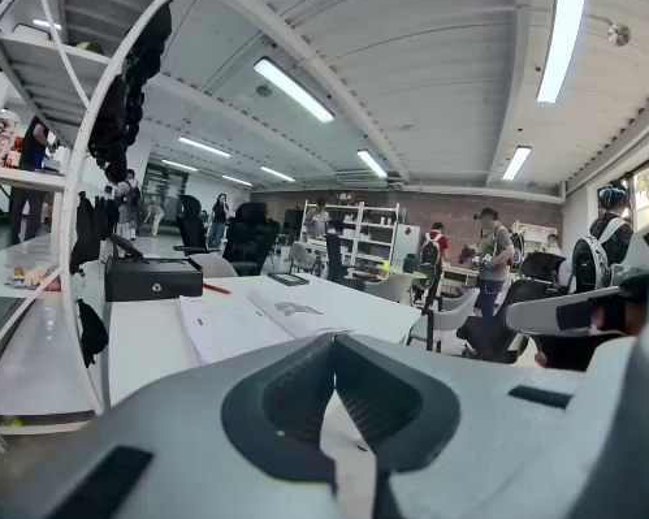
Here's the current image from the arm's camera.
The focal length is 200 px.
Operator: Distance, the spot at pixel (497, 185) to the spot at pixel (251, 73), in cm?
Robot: 516.4 centimeters
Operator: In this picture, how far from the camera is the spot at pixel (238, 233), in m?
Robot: 1.435 meters
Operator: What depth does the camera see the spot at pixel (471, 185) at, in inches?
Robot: 147.0 inches
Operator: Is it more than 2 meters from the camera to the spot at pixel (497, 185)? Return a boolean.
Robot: True
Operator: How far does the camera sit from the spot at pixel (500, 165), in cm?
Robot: 260.3 centimeters
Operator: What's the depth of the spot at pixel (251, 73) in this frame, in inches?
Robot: 67.8 inches
